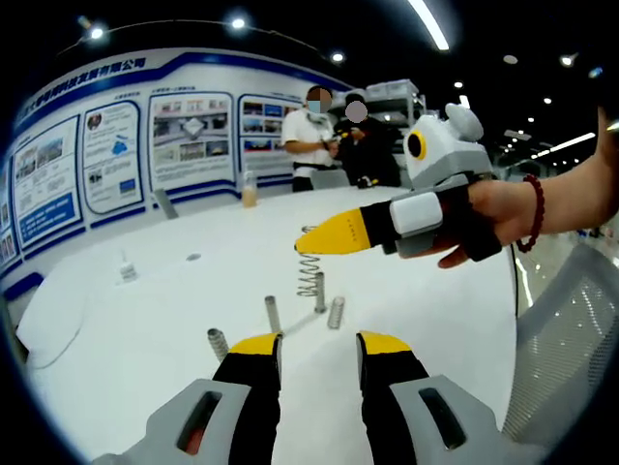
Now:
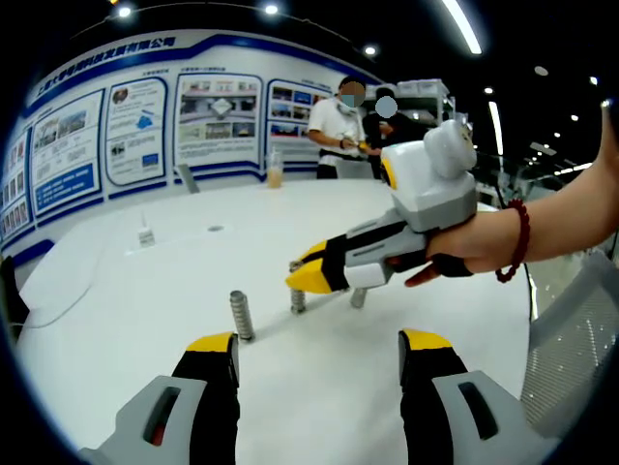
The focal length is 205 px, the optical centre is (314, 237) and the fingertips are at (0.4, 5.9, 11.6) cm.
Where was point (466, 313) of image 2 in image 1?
[448, 316]
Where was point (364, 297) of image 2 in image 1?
[341, 316]
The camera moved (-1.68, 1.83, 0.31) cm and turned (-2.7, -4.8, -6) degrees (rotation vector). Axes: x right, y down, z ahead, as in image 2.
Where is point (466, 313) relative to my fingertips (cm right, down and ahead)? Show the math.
Match in image 1: (448, 316)
Lens distortion: too large to triangulate
Estimated depth ~ 20.5 cm
Right of the camera ~ 20.3 cm
Down from the camera ~ 10.2 cm
Offset = (right, down, depth) - fingertips = (20.3, 10.2, 20.5) - (0.4, 5.9, 11.6) = (19.9, 4.3, 8.9) cm
Between the fingers? no
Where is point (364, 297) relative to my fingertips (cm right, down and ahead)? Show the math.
Match in image 1: (341, 316)
Lens distortion: too large to triangulate
Estimated depth ~ 24.3 cm
Right of the camera ~ 6.2 cm
Down from the camera ~ 7.5 cm
Offset = (right, down, depth) - fingertips = (6.2, 7.5, 24.3) - (0.4, 5.9, 11.6) = (5.8, 1.6, 12.7) cm
Between the fingers? no
